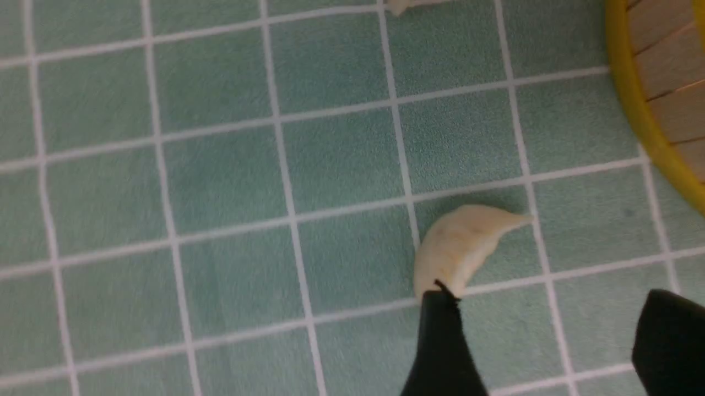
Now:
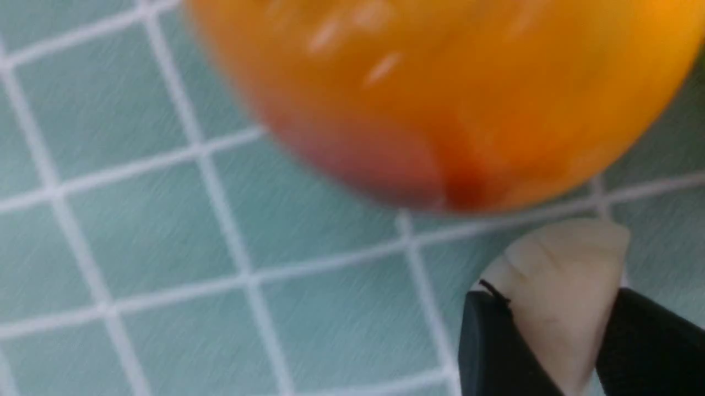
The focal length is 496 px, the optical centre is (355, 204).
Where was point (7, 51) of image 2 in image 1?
out of view
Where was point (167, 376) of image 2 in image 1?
[169, 0]
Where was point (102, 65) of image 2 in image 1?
out of view
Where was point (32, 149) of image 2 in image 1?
out of view
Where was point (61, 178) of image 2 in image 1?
out of view
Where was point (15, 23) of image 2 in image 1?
out of view
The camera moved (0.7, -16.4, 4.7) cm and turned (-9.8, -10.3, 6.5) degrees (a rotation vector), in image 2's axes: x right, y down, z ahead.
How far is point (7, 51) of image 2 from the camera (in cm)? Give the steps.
Same point in image 1: out of view, so can't triangulate
Depth by eye: about 14.4 cm
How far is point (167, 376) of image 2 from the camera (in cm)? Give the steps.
Same point in image 1: (169, 0)
Lens distortion: small
With the camera's turn undone = (169, 0) rotated by (9.8, 10.3, -6.5) degrees = (227, -74)
Disparity in y = -74 - 376 = -450 px
Pixels from centre = -74 - 204 = -278 px
Depth = (focal length * move down - pixels from centre * move ahead) / disparity = (496 * (-16.4) - (-278) * 4.7) / (-450) = (-8134.4 - (-1306.6)) / (-450) = -6827.8 / (-450) = 15.2 cm
